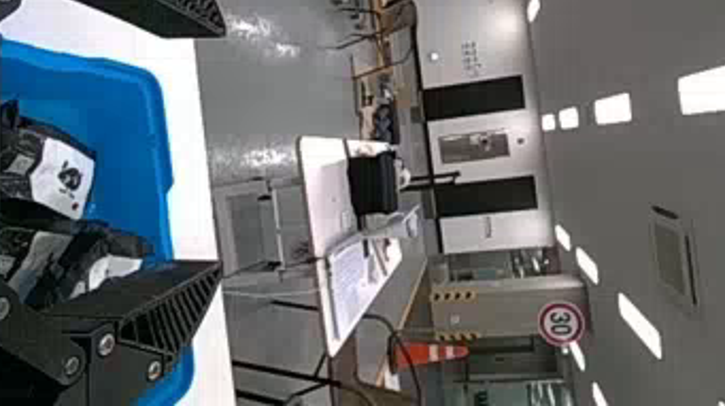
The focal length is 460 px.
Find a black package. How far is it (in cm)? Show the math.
Location: (47, 164)
Opposite edges: (29, 200), (52, 127)
Apparent span = sqrt((52 - 29)^2 + (200 - 127)^2) = 77 px
Physical span ≈ 6.3 cm
Depth = focal length * physical span / apparent span = 460 * 6.3 / 77 = 37.6 cm
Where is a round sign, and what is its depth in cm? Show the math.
Location: (562, 319)
Opposite edges: (538, 324), (583, 324)
Apparent span = 583 - 538 = 45 px
Physical span ≈ 46.2 cm
Depth = focal length * physical span / apparent span = 460 * 46.2 / 45 = 472.3 cm
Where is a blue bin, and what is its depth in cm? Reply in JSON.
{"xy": [94, 96], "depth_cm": 45.7}
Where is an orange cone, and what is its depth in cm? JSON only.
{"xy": [426, 353], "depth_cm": 481.1}
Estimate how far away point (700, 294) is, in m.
3.49
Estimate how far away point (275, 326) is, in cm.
244.3
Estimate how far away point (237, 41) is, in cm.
259.2
